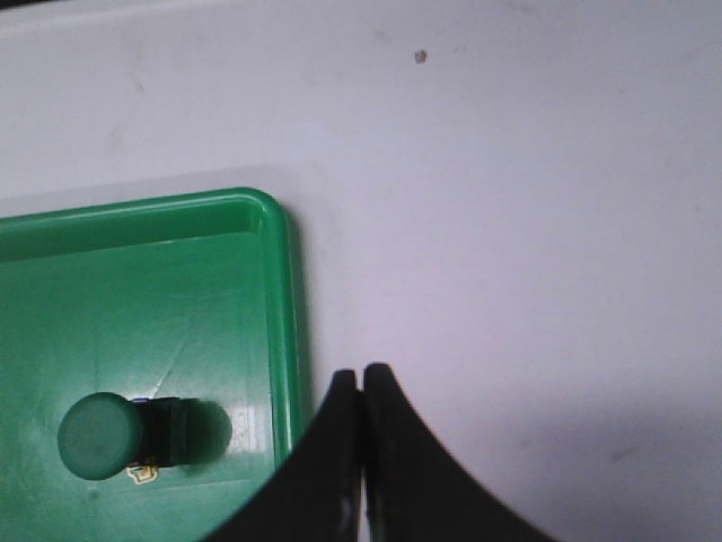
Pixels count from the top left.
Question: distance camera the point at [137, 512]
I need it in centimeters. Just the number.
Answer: 31.8

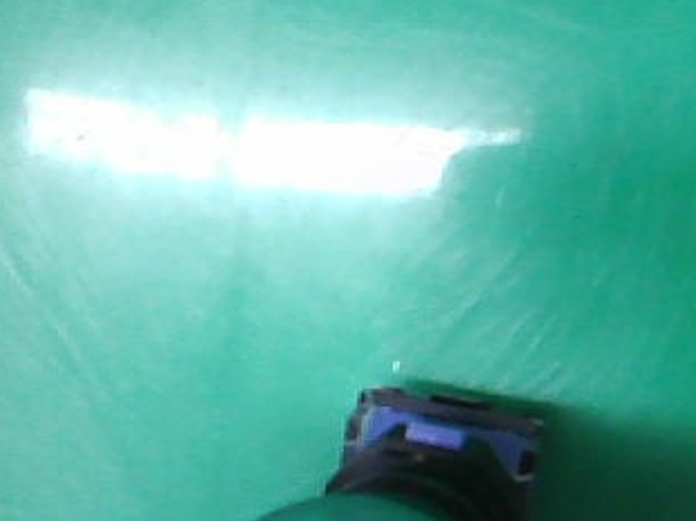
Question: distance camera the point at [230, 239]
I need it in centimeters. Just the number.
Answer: 20.3

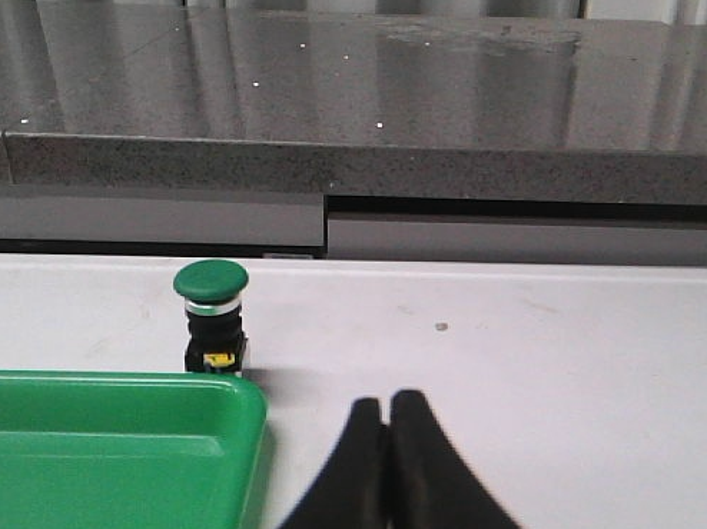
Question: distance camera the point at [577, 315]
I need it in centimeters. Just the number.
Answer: 49.2

